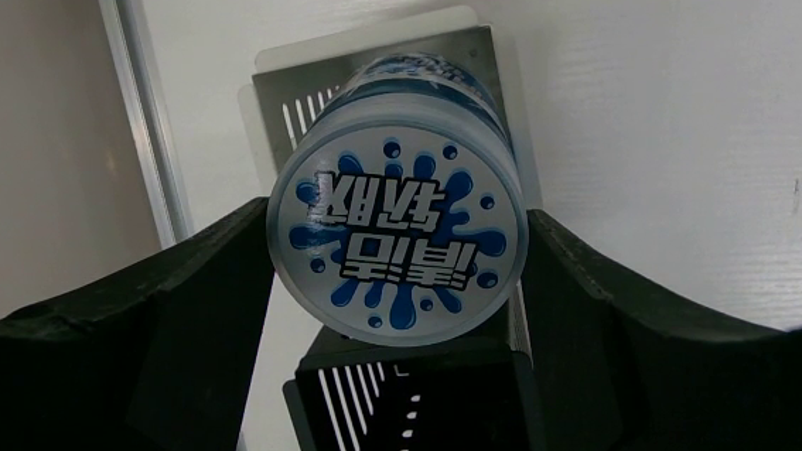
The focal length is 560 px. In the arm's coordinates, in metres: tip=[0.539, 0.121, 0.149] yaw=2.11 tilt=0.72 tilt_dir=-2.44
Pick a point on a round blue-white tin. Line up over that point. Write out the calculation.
Round blue-white tin: pixel (396, 219)
Going straight down, the gripper lands at: (397, 215)
Error right in the picture ≈ 0.004 m
Error up in the picture ≈ 0.005 m
Picture right, in the arm's axes = (cos(yaw), sin(yaw)) = (cos(2.11), sin(2.11)) = (-0.513, 0.858)
Picture up, in the arm's axes = (-sin(yaw), cos(yaw)) = (-0.858, -0.513)
Move = error right * picture right + error up * picture up = 0.004 * (-0.513, 0.858) + 0.005 * (-0.858, -0.513) = (-0.006, 0.001) m
Target = tip + move = (0.539, 0.121) + (-0.006, 0.001) = (0.533, 0.122) m
Distance to move = sqrt((-0.006)^2 + 0.001^2) = 0.006 m
Lined up before the move (within 0.02 m)? 0.006 < 0.02, so yes
